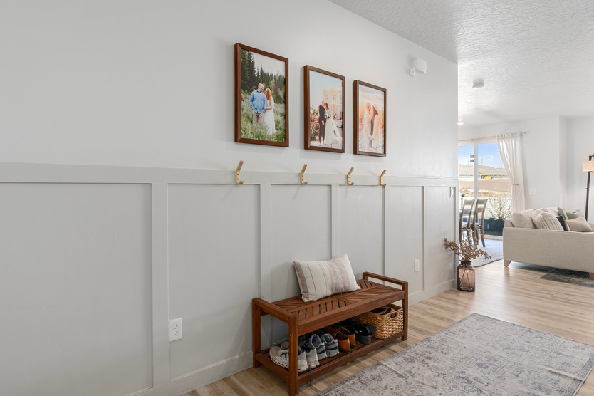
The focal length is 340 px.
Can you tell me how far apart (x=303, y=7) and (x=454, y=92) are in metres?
2.23

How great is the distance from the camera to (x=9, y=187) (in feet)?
4.27

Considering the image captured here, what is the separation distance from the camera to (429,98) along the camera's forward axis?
3.45 metres

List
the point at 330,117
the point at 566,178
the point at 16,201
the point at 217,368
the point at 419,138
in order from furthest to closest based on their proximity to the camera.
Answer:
1. the point at 566,178
2. the point at 419,138
3. the point at 330,117
4. the point at 217,368
5. the point at 16,201

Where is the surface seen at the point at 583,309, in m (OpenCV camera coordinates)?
(2.60, 1.01, 3.32)

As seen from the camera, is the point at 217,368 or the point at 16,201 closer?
the point at 16,201

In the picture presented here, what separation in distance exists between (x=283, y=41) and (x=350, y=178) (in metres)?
1.12

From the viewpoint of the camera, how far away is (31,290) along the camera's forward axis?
136cm

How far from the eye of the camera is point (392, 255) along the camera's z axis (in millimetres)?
3055

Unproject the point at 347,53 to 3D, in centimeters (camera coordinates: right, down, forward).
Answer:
(39, -115, 266)

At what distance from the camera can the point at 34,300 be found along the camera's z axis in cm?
137

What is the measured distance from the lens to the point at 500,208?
7.91 metres

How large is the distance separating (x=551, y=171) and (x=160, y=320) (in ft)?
26.2

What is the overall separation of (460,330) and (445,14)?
2.48 meters

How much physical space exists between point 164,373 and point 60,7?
183 cm

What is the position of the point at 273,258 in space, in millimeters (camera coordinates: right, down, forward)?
(-164, 396, 2204)

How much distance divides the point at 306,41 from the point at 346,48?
1.44 ft

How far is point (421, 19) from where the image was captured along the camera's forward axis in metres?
2.81

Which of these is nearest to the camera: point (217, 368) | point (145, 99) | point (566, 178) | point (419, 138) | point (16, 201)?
point (16, 201)

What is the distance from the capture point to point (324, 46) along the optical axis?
2.48 meters

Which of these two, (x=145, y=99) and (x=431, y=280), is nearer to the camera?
(x=145, y=99)

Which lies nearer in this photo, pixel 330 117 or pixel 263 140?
pixel 263 140

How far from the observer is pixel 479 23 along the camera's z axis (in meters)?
2.90
